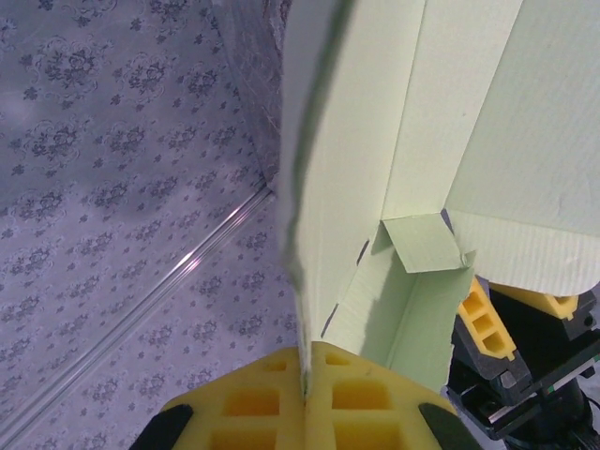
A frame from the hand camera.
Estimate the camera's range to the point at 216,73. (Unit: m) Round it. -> roughly 0.52 metres
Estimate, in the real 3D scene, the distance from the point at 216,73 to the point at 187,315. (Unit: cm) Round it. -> roughly 44 centimetres
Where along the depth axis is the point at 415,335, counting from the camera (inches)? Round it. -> roughly 8 inches
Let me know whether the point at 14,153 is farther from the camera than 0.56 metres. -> no
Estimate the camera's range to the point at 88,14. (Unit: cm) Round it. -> roughly 35 centimetres
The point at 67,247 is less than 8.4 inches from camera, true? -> no
